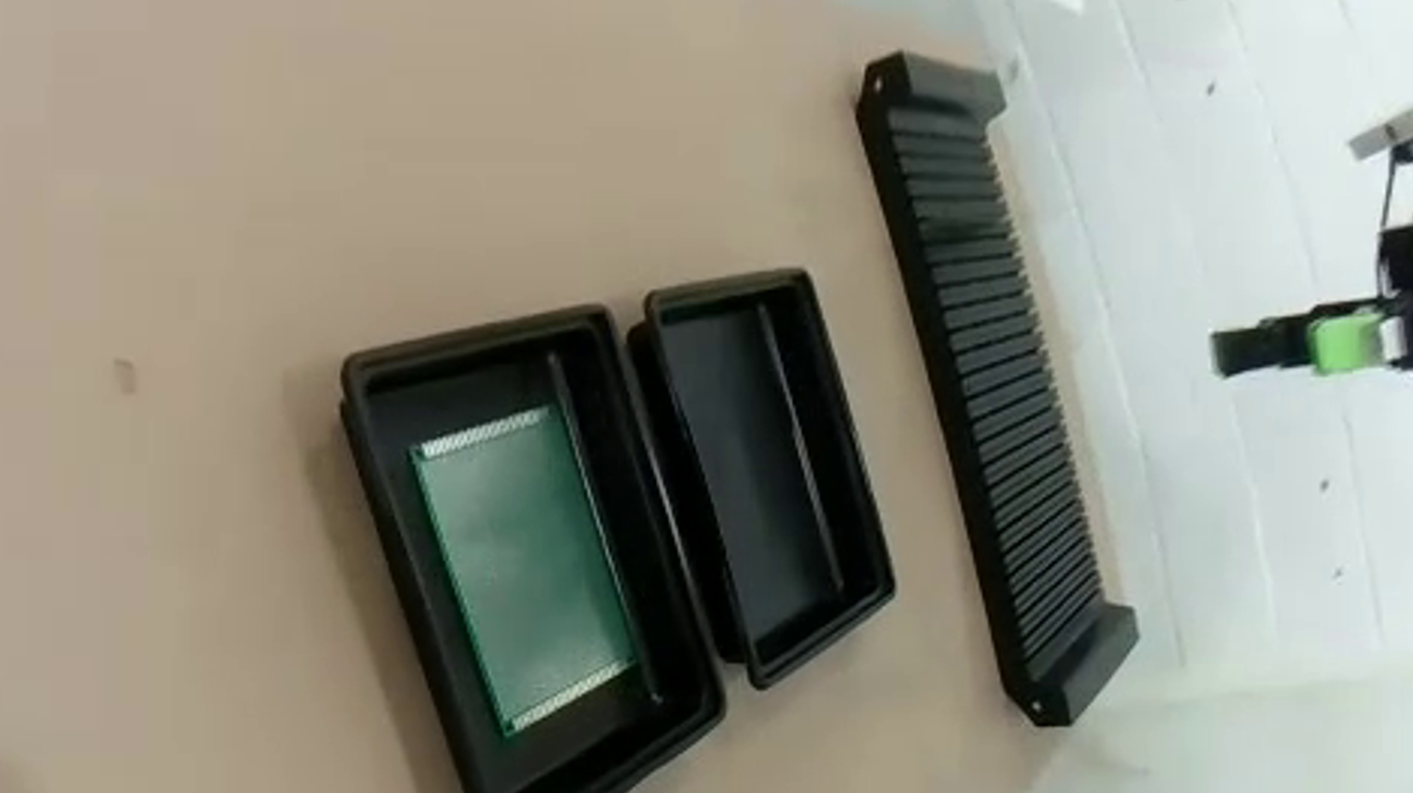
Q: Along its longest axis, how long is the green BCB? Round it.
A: Best guess, 12 centimeters.
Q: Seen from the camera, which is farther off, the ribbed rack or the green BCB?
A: The ribbed rack, I'd say.
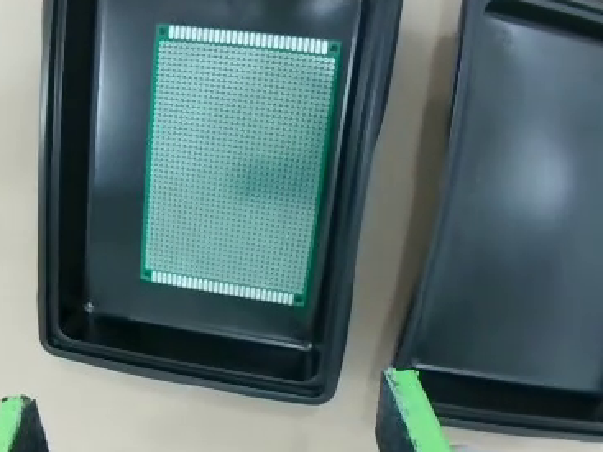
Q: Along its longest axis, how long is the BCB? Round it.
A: Best guess, 12 centimeters.
